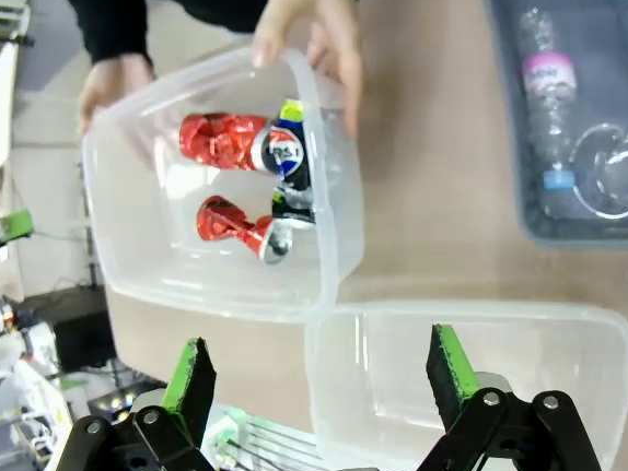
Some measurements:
**Question:** For my depth test, please say which of the held basket seen at (155, 251) and the empty basket seen at (527, 350) is the farther object.
**Answer:** the held basket

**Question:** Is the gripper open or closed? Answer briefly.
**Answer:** It's open

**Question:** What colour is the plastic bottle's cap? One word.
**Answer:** Blue

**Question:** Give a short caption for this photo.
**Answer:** Hands tilting a bin of crushed cans

